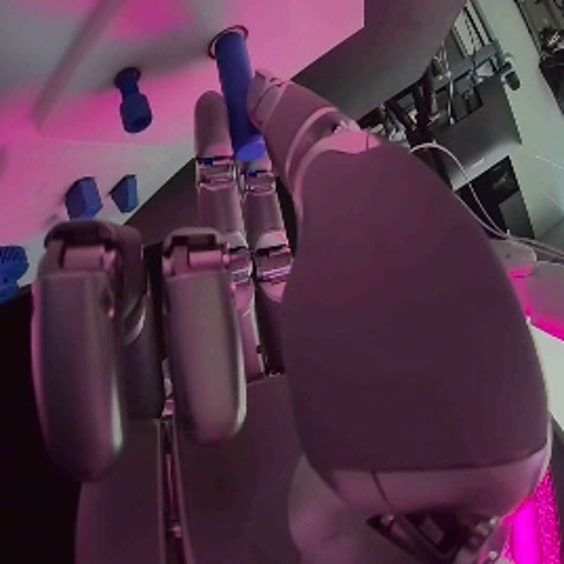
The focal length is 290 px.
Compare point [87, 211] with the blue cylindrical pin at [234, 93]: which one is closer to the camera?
the blue cylindrical pin at [234, 93]
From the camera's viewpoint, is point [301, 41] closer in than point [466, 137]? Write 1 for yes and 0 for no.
1
